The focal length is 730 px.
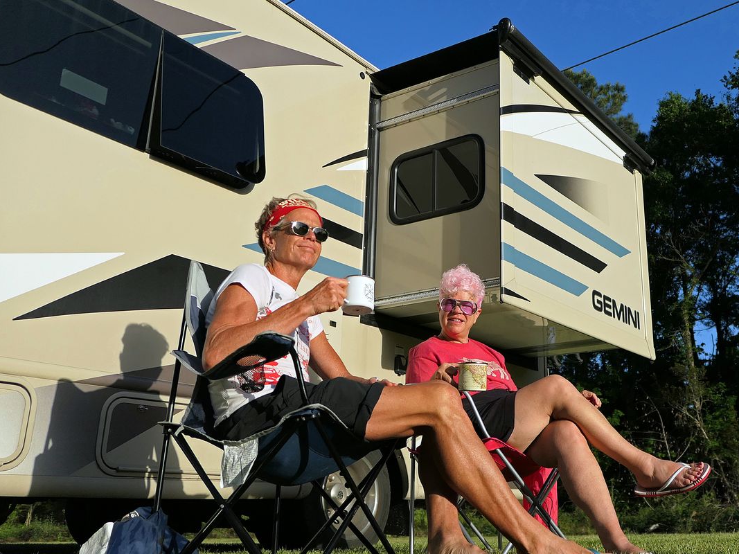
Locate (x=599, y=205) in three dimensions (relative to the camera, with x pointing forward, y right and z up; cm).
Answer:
(492, 156, 49)

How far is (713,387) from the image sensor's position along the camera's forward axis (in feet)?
39.4

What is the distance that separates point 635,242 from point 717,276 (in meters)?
10.2

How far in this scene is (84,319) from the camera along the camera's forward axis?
253 centimetres

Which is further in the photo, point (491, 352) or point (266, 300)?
point (491, 352)

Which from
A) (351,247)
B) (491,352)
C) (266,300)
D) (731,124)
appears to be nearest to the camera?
(266,300)

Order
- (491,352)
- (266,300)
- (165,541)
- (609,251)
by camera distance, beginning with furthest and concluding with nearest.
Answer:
(609,251) → (491,352) → (266,300) → (165,541)

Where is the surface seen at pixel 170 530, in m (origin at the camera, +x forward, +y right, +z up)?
(1.89, -0.51, -0.65)

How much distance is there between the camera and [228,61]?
10.7ft

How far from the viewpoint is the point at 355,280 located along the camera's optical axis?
222 centimetres

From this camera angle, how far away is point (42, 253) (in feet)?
7.98

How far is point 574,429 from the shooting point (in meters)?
2.33

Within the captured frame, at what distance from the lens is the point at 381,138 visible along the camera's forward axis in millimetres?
4488

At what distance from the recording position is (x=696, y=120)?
47.2 feet

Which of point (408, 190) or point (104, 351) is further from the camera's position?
point (408, 190)

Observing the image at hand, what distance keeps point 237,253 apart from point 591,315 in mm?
2405

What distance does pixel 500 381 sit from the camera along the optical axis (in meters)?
2.87

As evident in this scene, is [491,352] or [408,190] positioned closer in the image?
[491,352]

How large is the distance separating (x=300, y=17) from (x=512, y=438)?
2.44m

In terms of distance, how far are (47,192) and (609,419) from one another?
38.4ft

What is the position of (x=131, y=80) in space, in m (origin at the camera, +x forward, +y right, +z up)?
(2.83, -0.92, 0.76)

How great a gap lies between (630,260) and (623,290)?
291 mm

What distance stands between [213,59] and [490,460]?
7.09 feet
